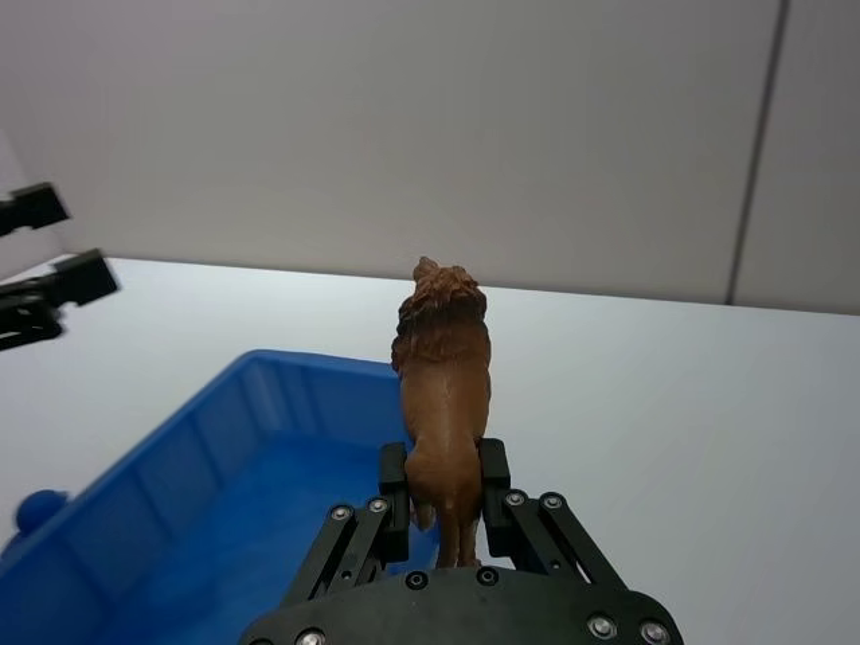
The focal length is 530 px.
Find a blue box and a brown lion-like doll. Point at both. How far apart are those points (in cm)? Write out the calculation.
Blue box: at (202, 445), depth ≈ 34.5 cm
Brown lion-like doll: at (445, 362), depth ≈ 16.9 cm
Difference in the image plane ≈ 16.8 cm
Depth difference = 34.5 - 16.9 = 17.6 cm
Straight-line distance = sqrt(difference in the image plane^2 + depth difference^2) = sqrt(16.8^2 + 17.6^2) = 24.3 cm
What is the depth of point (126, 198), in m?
0.74
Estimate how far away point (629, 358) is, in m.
0.44
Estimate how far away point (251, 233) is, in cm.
68.5
